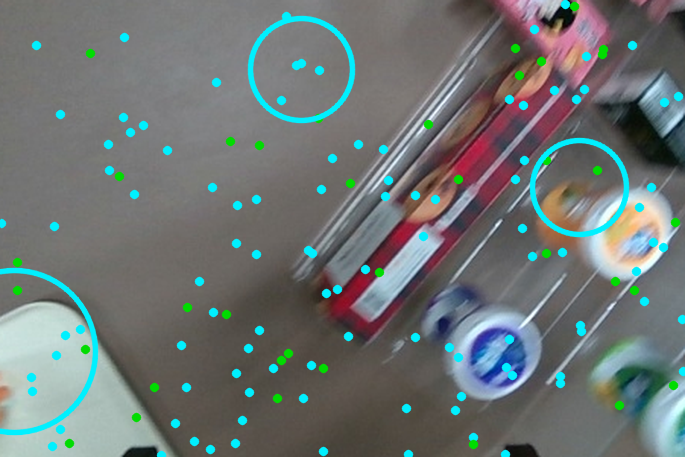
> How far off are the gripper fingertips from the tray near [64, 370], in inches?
approx. 16.5 inches
